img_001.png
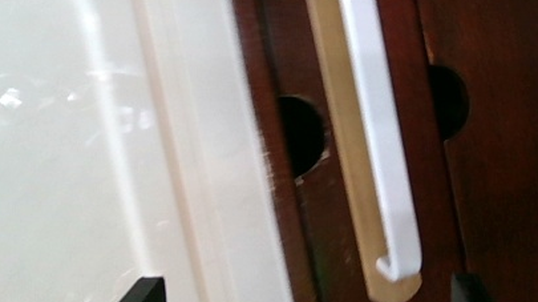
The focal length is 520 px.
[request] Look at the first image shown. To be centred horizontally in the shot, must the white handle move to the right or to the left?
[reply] Left.
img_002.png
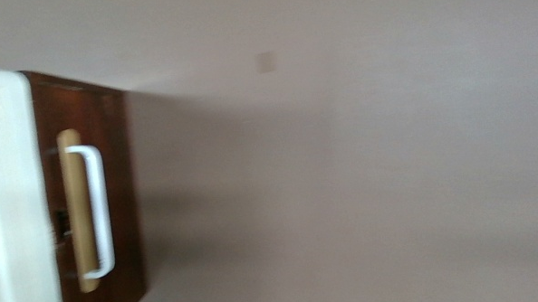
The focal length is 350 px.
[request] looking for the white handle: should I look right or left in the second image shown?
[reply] Left.
